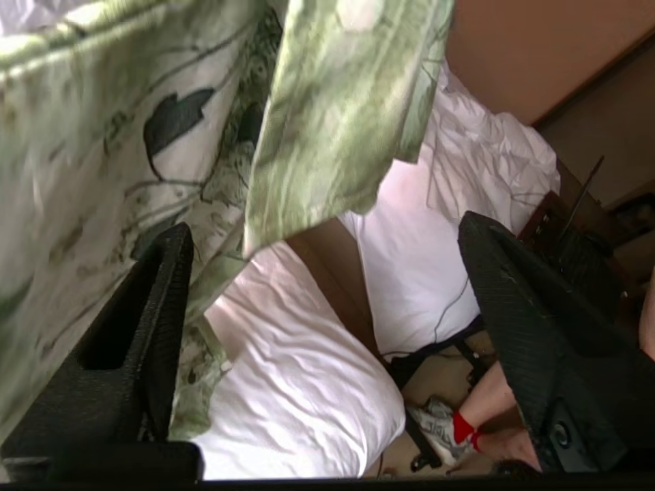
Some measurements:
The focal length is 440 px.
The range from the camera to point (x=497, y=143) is 184cm.
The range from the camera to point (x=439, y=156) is 146cm.
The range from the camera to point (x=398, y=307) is 142cm.
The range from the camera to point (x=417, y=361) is 157cm.
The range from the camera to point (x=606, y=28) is 219cm.
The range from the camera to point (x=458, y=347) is 195cm.
